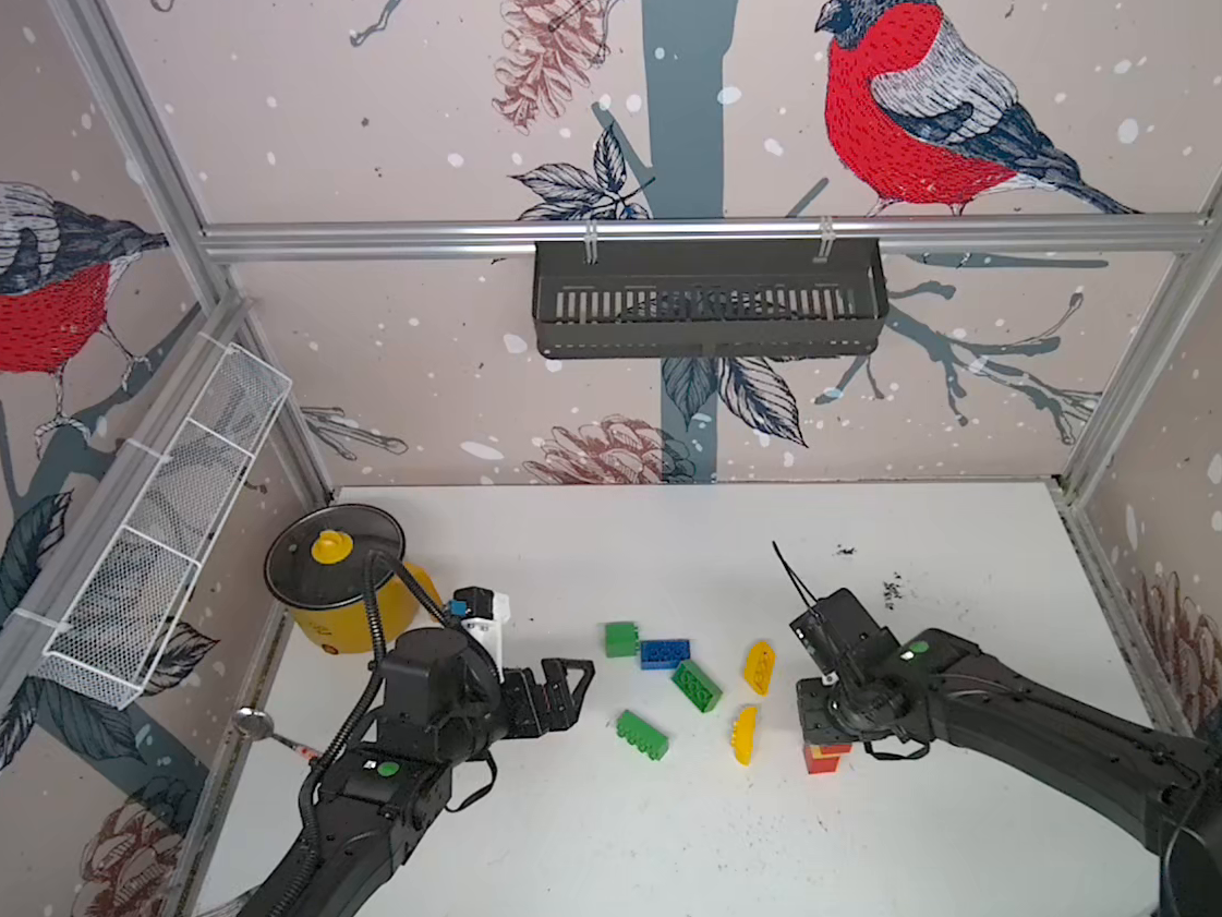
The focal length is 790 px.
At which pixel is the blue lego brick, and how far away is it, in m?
(655, 654), 1.015 m
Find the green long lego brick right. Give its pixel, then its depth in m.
(698, 688), 0.979 m
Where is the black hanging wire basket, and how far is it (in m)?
(823, 296), 0.954 m
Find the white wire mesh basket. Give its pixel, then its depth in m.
(239, 405), 1.081 m
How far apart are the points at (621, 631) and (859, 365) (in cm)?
50.9
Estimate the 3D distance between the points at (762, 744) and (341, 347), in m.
0.773
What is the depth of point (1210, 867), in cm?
43.6
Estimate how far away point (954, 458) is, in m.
1.239
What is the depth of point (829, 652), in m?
0.710
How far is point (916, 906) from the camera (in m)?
0.840
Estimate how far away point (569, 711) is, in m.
0.733
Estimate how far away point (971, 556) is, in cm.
115.8
